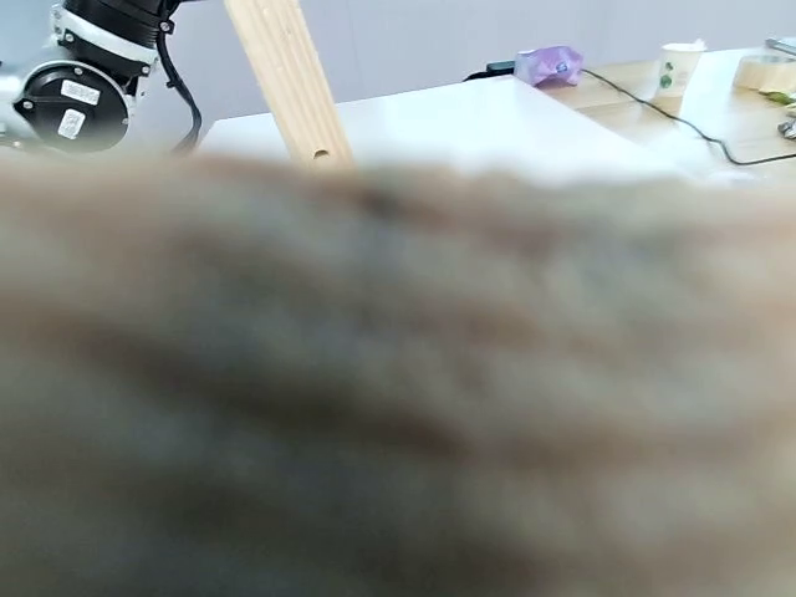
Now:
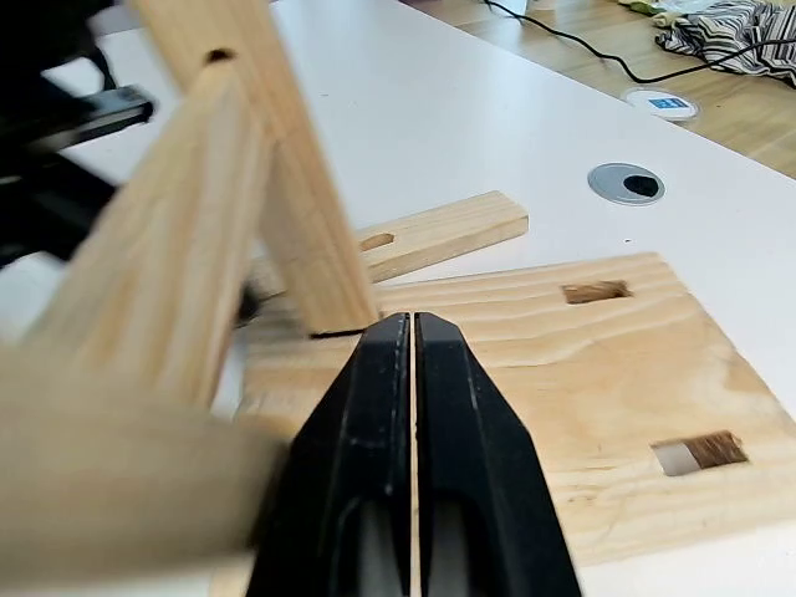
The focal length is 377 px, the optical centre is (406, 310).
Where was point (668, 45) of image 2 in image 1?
[788, 133]
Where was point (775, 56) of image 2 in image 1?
out of view
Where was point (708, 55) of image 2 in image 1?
out of view
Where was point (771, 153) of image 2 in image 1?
out of view
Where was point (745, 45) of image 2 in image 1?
out of view
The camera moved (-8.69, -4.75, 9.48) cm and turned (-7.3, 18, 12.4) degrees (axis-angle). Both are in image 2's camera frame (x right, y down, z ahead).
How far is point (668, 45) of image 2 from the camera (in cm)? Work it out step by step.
Match in image 1: (788, 133)
Lens distortion: too large to triangulate
Depth ≈ 57.0 cm
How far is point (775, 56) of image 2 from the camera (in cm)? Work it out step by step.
Match in image 1: out of view, so can't triangulate
Depth ≈ 50.6 cm
